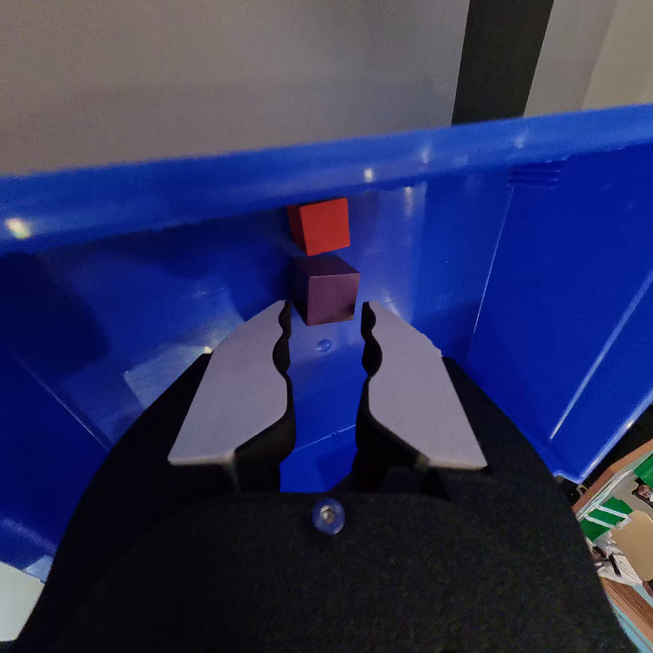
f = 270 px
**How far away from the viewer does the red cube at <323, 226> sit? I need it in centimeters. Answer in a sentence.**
The image puts the red cube at <323, 226> at a depth of 11.3 cm.

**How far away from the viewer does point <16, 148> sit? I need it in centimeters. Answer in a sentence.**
Point <16, 148> has a depth from the camera of 8.6 cm.

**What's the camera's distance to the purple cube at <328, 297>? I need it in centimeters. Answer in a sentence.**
The range from the camera to the purple cube at <328, 297> is 12.6 cm.

